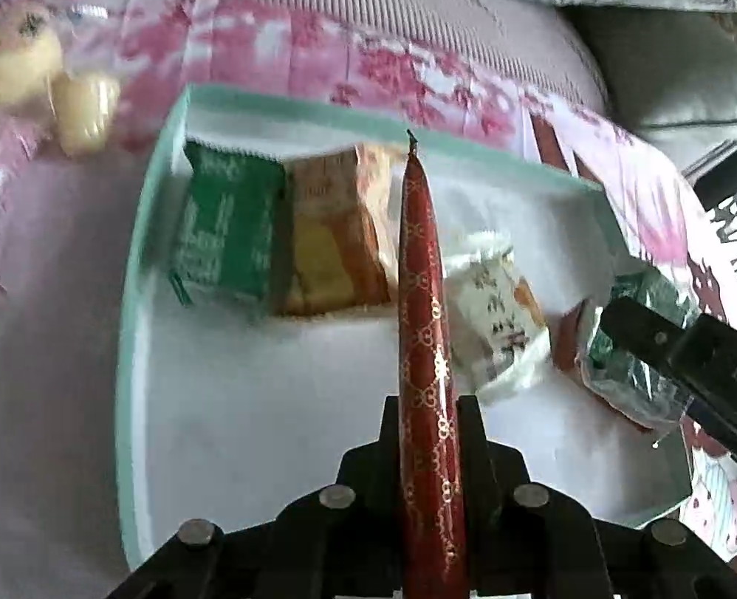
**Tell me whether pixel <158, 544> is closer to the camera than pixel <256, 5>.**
Yes.

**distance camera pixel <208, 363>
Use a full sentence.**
Seen from the camera, pixel <208, 363> lies at a depth of 0.178 m.

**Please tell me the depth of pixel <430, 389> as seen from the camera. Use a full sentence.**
Pixel <430, 389> is at a depth of 0.090 m.

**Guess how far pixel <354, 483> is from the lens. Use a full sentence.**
Along the camera's viewing axis, pixel <354, 483> is 0.088 m out.

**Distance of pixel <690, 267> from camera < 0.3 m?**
No.

